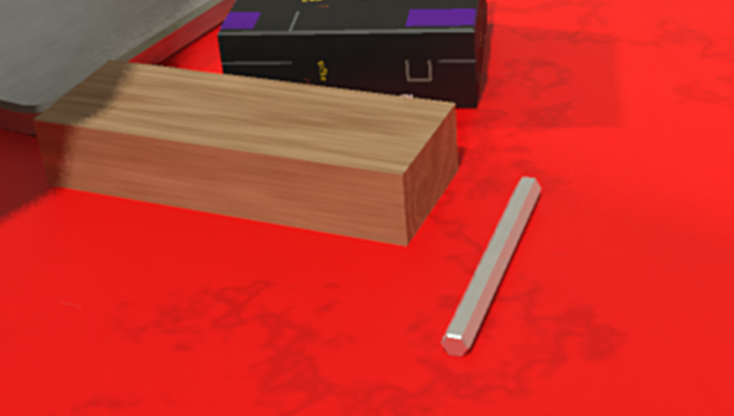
(1) Quick one: depth of the spot at pixel (x=167, y=139) in centimetres? Leave out the unit.
Solution: 38.2
(2) For this photo, is the block @ (x=253, y=149) or the spot at pixel (x=59, y=43) closer to the camera?
Solution: block @ (x=253, y=149)
(3) What's the camera's distance to the box @ (x=364, y=24) in centimetres? Leave out the unit.
Solution: 42.8
(4) Looking at this photo, what's the depth of the spot at pixel (x=194, y=298) in centimetres? Leave out the unit.
Solution: 35.3
(5) How far is the box @ (x=364, y=24) to the block @ (x=253, y=149) in centimetres? Leave out the unit.
Solution: 7.8
(6) What's the camera's distance to the spot at pixel (x=50, y=380) in centimetres? Leave out the unit.
Solution: 32.7
(7) farther from camera: the spot at pixel (x=399, y=120) than the spot at pixel (x=493, y=330)? Answer yes or no.
Solution: yes
